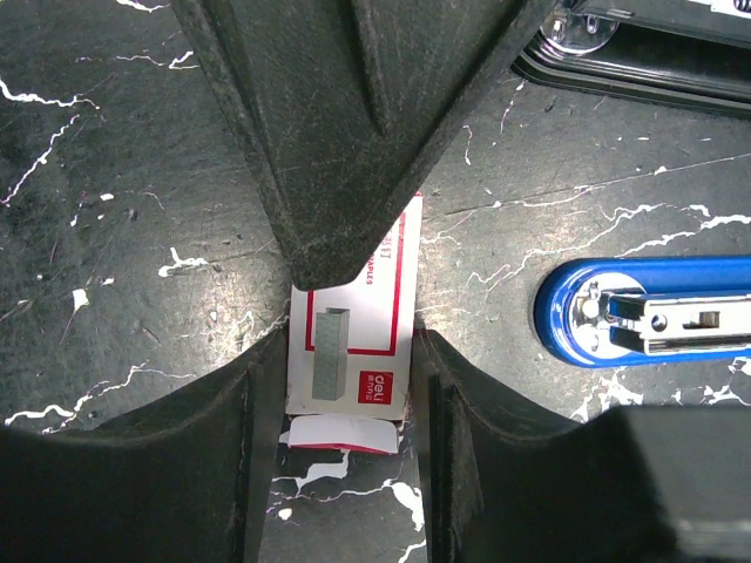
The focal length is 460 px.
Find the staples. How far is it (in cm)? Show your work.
Pixel: (353, 334)
Edge pixels: (290, 315), (413, 325)
Apparent span = sqrt((413 - 290)^2 + (325 - 315)^2) = 123 px
Physical span ≈ 3.7 cm
Distance from the camera = focal length * physical span / apparent span = 460 * 3.7 / 123 = 13.8 cm
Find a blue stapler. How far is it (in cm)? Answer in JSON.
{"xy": [645, 310], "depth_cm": 12.5}
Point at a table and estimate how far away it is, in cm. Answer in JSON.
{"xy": [119, 176], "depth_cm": 14.7}
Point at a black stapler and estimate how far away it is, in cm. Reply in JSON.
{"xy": [657, 60], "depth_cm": 15.1}
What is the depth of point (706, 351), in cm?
13.5
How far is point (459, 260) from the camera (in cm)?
15.6
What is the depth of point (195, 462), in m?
0.065
